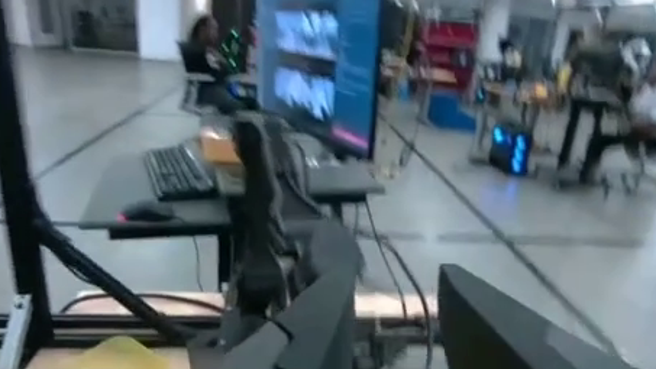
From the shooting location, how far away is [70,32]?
5.79 m

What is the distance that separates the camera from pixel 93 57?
229.69 inches

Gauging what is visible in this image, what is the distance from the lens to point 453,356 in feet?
0.29

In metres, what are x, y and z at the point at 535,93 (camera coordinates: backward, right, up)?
(-4.990, 2.235, 0.983)

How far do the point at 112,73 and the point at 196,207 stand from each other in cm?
525.2

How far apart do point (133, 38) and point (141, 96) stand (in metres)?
0.97

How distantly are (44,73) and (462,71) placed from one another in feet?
16.11

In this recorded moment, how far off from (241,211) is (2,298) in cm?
175.6

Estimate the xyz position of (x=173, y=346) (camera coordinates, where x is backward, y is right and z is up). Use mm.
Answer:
(-836, -274, -288)

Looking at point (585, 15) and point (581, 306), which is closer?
point (581, 306)

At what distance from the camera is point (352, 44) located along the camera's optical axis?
1.12 metres

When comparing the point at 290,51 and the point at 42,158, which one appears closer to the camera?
the point at 290,51

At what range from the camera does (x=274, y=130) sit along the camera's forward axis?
722 millimetres

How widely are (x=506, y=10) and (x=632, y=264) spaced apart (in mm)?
3272

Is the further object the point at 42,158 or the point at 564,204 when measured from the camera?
the point at 564,204

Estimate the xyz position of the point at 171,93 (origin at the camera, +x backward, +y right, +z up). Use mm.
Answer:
(-5320, -1717, 1003)

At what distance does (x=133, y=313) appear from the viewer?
0.81m

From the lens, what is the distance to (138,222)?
3.793ft

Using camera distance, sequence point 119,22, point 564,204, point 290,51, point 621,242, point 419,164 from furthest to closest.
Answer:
point 119,22 > point 419,164 > point 564,204 > point 621,242 > point 290,51

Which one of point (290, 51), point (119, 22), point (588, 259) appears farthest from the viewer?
point (119, 22)

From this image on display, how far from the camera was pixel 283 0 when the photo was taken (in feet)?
4.62

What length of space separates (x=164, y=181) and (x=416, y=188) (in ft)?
10.84

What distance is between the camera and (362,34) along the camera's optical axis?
1081 mm
